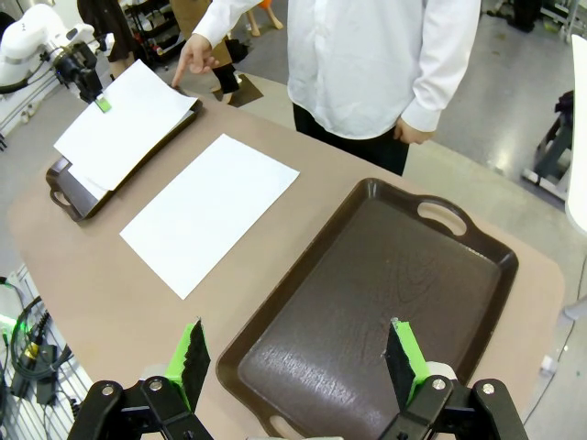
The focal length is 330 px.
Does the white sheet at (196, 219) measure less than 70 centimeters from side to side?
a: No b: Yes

b

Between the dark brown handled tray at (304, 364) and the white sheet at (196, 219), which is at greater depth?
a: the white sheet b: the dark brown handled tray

a

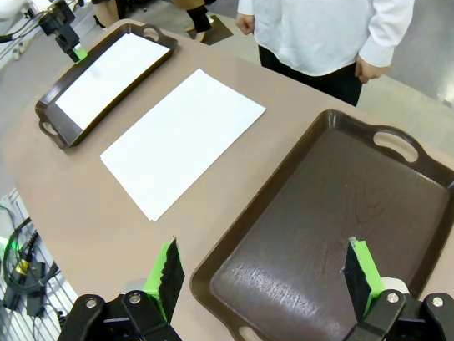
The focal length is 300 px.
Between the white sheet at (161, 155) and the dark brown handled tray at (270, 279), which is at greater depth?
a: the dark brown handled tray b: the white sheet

b

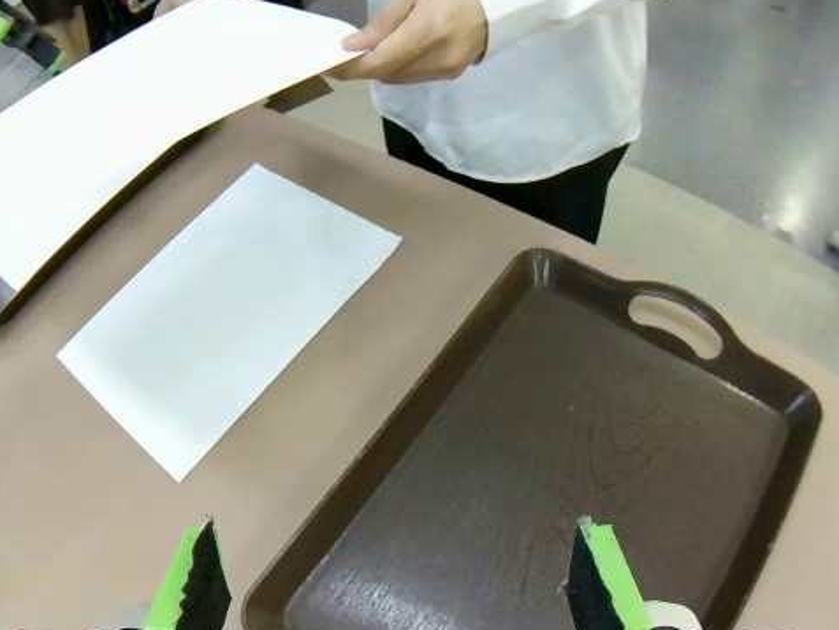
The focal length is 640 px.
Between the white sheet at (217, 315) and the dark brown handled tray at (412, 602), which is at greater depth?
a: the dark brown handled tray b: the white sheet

b

